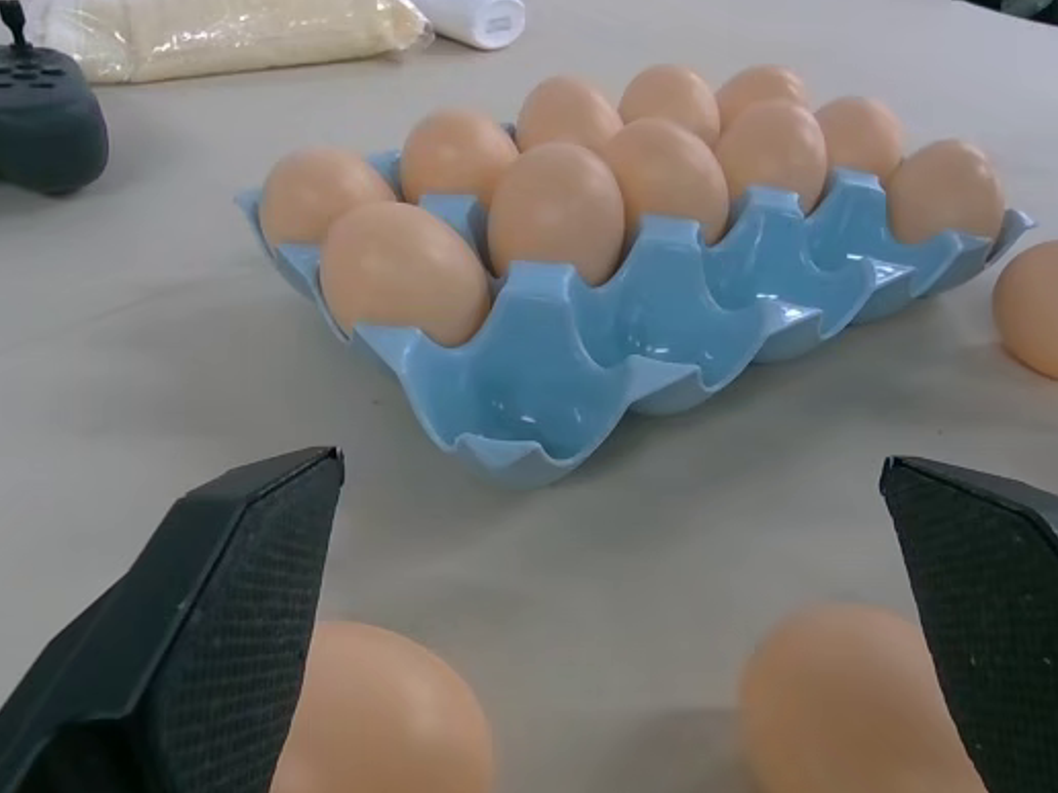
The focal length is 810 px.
If this image had been mistakenly mirrored left-to-right, on which side of the corner egg near (560, 210) would the tan egg near (396, 265) appear, left or right?
Right.

In a copy of this image mirrored top-to-bottom, is the tan egg near (396, 265) to the left or right of the corner egg near (560, 210)?
Left.

